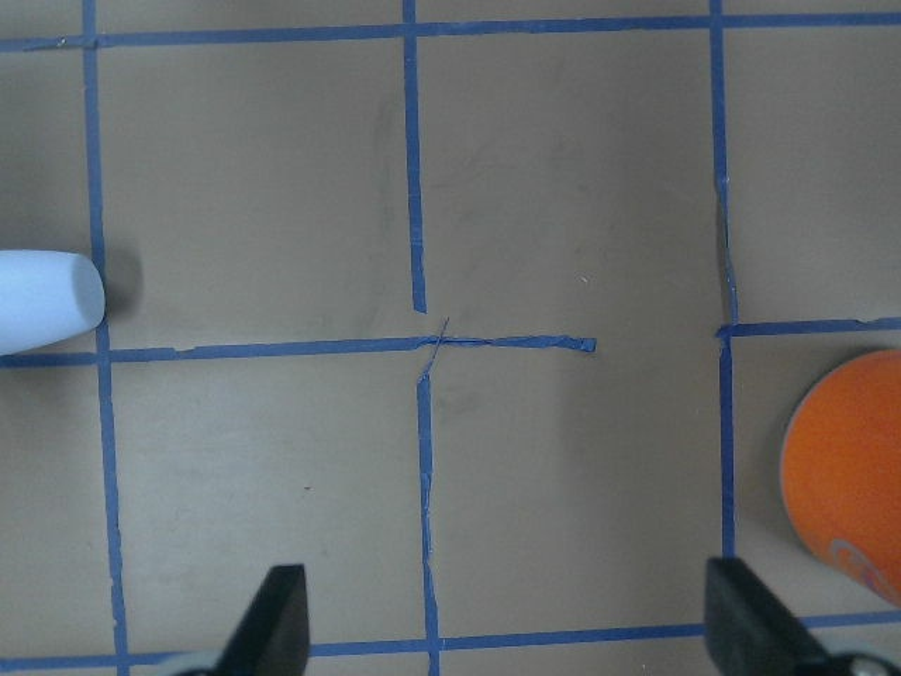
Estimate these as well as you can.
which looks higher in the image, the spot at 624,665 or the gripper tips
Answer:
the gripper tips
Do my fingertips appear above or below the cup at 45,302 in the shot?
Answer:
below
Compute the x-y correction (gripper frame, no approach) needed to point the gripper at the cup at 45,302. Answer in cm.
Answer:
28.9 cm left and 5.4 cm up
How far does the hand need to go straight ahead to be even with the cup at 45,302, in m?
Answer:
0.283 m
